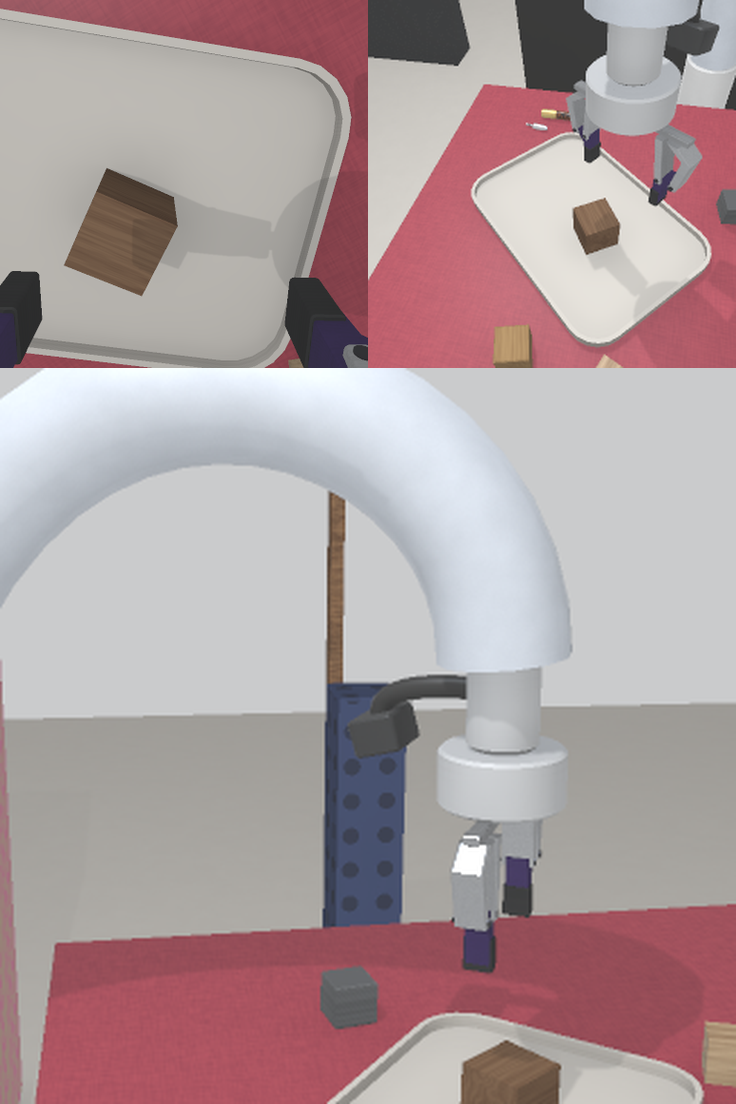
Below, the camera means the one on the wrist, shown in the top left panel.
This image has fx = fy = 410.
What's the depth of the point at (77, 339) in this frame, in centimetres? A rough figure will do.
about 26 centimetres
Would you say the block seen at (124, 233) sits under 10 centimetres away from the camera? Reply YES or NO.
NO
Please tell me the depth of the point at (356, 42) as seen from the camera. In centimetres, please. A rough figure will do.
about 22 centimetres
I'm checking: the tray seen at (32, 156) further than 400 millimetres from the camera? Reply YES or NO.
NO
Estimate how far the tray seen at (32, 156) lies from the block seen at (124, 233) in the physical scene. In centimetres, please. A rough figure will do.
about 7 centimetres
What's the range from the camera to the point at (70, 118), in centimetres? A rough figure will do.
about 22 centimetres
